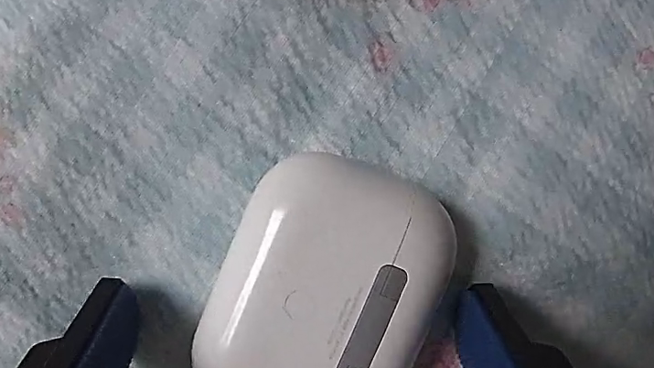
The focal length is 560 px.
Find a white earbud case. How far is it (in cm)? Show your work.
Location: (341, 256)
Endpoints: (224, 259), (422, 341)
Apparent size = √((422 - 224)² + (341 - 259)²) = 214 px
Actual size ≈ 4.1 cm
Distance from the camera = focal length × actual size / apparent size = 560 × 4.1 / 214 = 10.7 cm
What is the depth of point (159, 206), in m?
0.117
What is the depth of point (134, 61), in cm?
12.0
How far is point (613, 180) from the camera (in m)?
0.122
